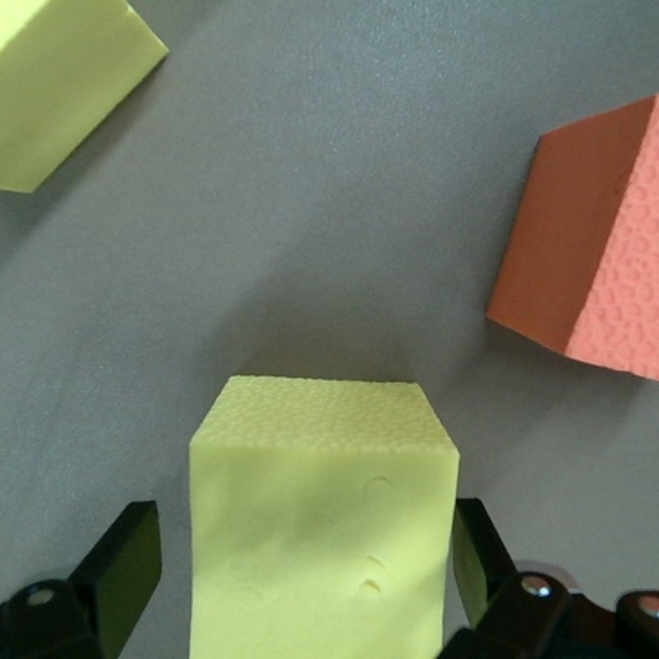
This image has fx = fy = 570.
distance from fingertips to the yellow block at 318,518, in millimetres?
Around 39 mm.
